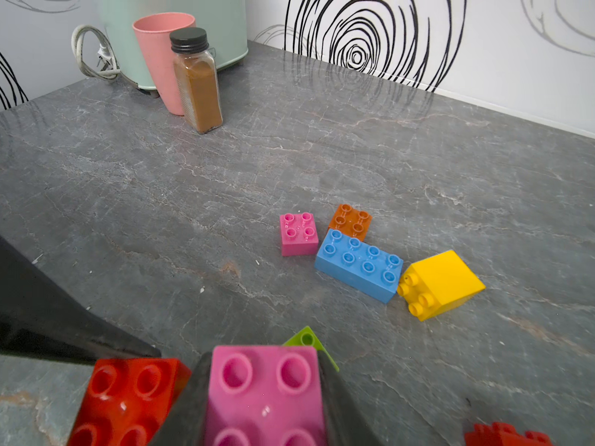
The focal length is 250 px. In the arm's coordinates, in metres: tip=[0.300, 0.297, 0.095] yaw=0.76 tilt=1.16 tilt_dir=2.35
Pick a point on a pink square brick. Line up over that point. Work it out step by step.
Pink square brick: at (264, 394)
Spot straight below the gripper: (264, 364)
Offset right in the image: about 0.001 m
Offset up in the image: about -0.012 m
Image right, in the arm's axes = (cos(yaw), sin(yaw)) = (cos(0.76), sin(0.76)) = (0.725, 0.689)
Image up, in the arm's axes = (-sin(yaw), cos(yaw)) = (-0.689, 0.725)
Move = offset right * image right + offset up * image up = 0.001 * (0.725, 0.689) + (-0.012) * (-0.689, 0.725) = (0.009, -0.008) m
Goal = tip + move = (0.300, 0.297) + (0.009, -0.008) = (0.309, 0.289) m
Distance to move = sqrt(0.009^2 + (-0.008)^2) = 0.012 m
Lined up already (within 0.02 m)? 0.012 < 0.02, so yes
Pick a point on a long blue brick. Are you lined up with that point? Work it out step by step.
Long blue brick: at (359, 264)
Spot straight below the gripper: (264, 364)
Offset right in the image: about 0.075 m
Offset up in the image: about 0.085 m
Image right, in the arm's axes = (cos(yaw), sin(yaw)) = (cos(0.76), sin(0.76)) = (0.725, 0.689)
Image up, in the arm's axes = (-sin(yaw), cos(yaw)) = (-0.689, 0.725)
Move = offset right * image right + offset up * image up = 0.075 * (0.725, 0.689) + 0.085 * (-0.689, 0.725) = (-0.004, 0.113) m
Goal = tip + move = (0.300, 0.297) + (-0.004, 0.113) = (0.296, 0.410) m
Distance to move = sqrt((-0.004)^2 + 0.113^2) = 0.113 m
Lined up (within 0.02 m)? 0.113 >= 0.02, so no
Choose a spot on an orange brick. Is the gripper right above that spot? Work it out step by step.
Orange brick: at (350, 220)
Spot straight below the gripper: (264, 364)
Offset right in the image: about 0.077 m
Offset up in the image: about 0.128 m
Image right, in the arm's axes = (cos(yaw), sin(yaw)) = (cos(0.76), sin(0.76)) = (0.725, 0.689)
Image up, in the arm's axes = (-sin(yaw), cos(yaw)) = (-0.689, 0.725)
Move = offset right * image right + offset up * image up = 0.077 * (0.725, 0.689) + 0.128 * (-0.689, 0.725) = (-0.032, 0.146) m
Goal = tip + move = (0.300, 0.297) + (-0.032, 0.146) = (0.268, 0.443) m
Distance to move = sqrt((-0.032)^2 + 0.146^2) = 0.149 m
Lined up (within 0.02 m)? 0.149 >= 0.02, so no
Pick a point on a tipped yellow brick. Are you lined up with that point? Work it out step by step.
Tipped yellow brick: at (440, 283)
Spot straight below the gripper: (264, 364)
Offset right in the image: about 0.124 m
Offset up in the image: about 0.063 m
Image right, in the arm's axes = (cos(yaw), sin(yaw)) = (cos(0.76), sin(0.76)) = (0.725, 0.689)
Image up, in the arm's axes = (-sin(yaw), cos(yaw)) = (-0.689, 0.725)
Move = offset right * image right + offset up * image up = 0.124 * (0.725, 0.689) + 0.063 * (-0.689, 0.725) = (0.046, 0.131) m
Goal = tip + move = (0.300, 0.297) + (0.046, 0.131) = (0.346, 0.428) m
Distance to move = sqrt(0.046^2 + 0.131^2) = 0.139 m
Lined up (within 0.02 m)? 0.139 >= 0.02, so no
